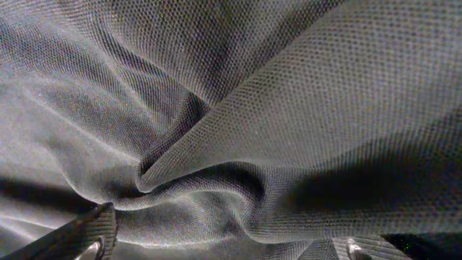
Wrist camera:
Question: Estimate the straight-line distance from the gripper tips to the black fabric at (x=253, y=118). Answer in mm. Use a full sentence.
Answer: The black fabric at (x=253, y=118) is located 44 millimetres from the end effector's fingertips.

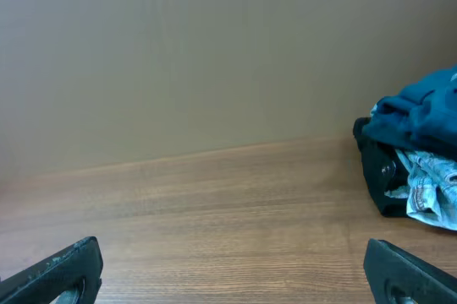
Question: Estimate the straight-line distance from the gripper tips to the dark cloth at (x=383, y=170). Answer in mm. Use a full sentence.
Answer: The dark cloth at (x=383, y=170) is located 349 millimetres from the end effector's fingertips.

